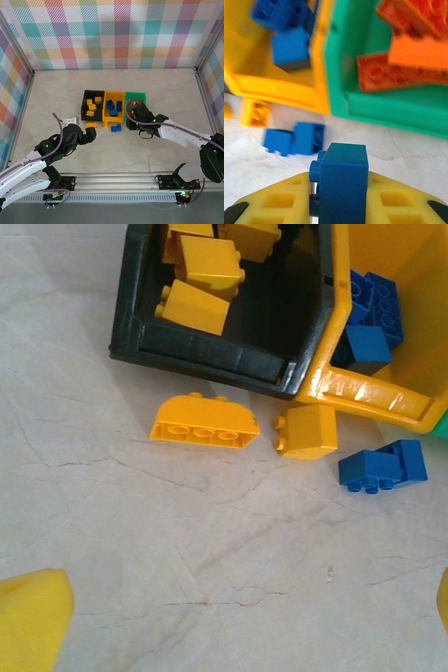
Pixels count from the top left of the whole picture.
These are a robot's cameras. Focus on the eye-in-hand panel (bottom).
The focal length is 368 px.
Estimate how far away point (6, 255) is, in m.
0.23
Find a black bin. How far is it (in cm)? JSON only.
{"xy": [238, 364], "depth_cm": 23.0}
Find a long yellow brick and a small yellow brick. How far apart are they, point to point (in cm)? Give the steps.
Long yellow brick: at (206, 422), depth ≈ 21.3 cm
Small yellow brick: at (308, 431), depth ≈ 24.8 cm
Gap in the image plane ≈ 6.5 cm
Depth gap = 24.8 - 21.3 = 3.5 cm
Total distance = √(gap in the image plane² + depth gap²) = √(6.5² + 3.5²) = 7.4 cm
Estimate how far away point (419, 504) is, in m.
0.30
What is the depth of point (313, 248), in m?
0.24
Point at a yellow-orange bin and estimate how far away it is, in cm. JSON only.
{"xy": [378, 396], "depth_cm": 26.2}
